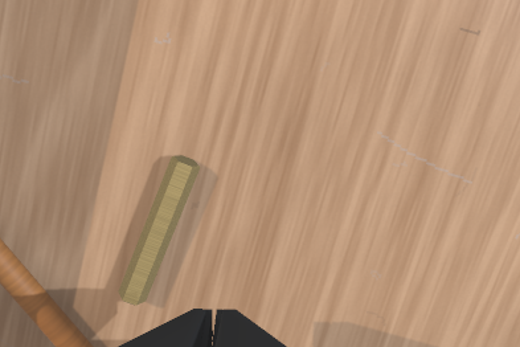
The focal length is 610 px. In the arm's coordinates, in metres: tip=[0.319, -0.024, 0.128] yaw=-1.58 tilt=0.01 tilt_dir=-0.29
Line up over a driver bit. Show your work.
Driver bit: pixel (159, 229)
Where the gripper would land: (222, 259)
Offset right in the image ≈ -0.017 m
Offset up in the image ≈ 0.013 m
Image right, in the arm's axes = (cos(yaw), sin(yaw)) = (cos(-1.58), sin(-1.58)) = (-0.009, -1.000)
Image up, in the arm's axes = (-sin(yaw), cos(yaw)) = (1.000, -0.009)
Move = offset right * image right + offset up * image up = -0.017 * (-0.009, -1.000) + 0.013 * (1.000, -0.009) = (0.013, 0.017) m
Target = tip + move = (0.319, -0.024) + (0.013, 0.017) = (0.332, -0.007) m
Distance to move = sqrt(0.013^2 + 0.017^2) = 0.021 m
Lined up already (within 0.02 m)? 0.021 >= 0.02, so no
